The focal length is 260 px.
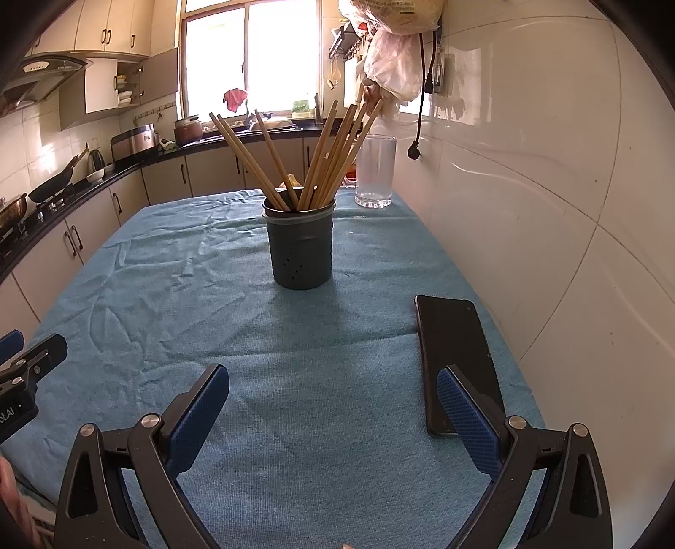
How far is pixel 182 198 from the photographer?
1.417m

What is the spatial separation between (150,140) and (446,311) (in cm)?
195.8

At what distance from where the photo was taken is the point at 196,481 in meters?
0.135

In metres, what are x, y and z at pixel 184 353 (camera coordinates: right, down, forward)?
(-0.152, 0.063, 0.229)

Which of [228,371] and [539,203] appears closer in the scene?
[228,371]

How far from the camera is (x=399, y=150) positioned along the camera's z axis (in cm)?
81.1

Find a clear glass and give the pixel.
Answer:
[376, 173]

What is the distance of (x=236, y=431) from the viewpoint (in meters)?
0.174

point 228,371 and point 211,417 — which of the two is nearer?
point 211,417

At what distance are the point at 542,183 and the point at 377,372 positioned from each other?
358mm

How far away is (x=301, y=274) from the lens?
0.970 ft

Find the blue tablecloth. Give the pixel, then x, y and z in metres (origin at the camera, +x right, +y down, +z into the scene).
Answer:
(295, 380), at (-0.032, 0.077, 0.215)

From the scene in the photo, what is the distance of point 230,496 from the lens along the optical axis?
132 mm

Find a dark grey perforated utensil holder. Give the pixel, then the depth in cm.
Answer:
[302, 245], 27.1 cm

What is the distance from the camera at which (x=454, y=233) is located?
55.2 centimetres

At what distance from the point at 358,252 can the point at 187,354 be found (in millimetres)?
267

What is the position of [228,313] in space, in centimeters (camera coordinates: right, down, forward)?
(-11.7, 2.5, 27.5)

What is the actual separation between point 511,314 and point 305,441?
39.6 cm

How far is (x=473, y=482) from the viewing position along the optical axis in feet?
0.445

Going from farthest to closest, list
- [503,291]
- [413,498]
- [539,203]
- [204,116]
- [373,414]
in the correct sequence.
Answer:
1. [204,116]
2. [503,291]
3. [539,203]
4. [373,414]
5. [413,498]

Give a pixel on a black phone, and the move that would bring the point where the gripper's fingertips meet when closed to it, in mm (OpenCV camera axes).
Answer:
(458, 355), offset (120, 24, 94)
